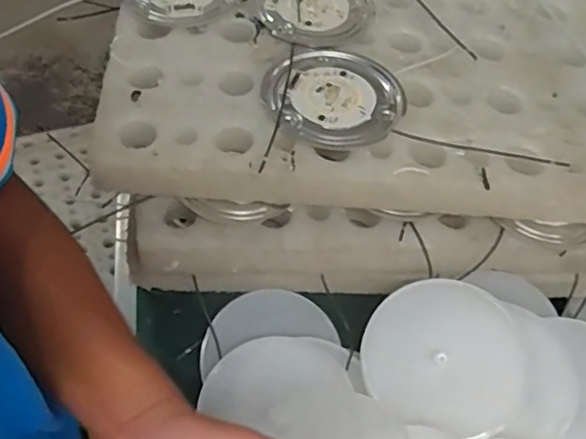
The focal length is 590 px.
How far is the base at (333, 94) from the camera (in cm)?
44.5
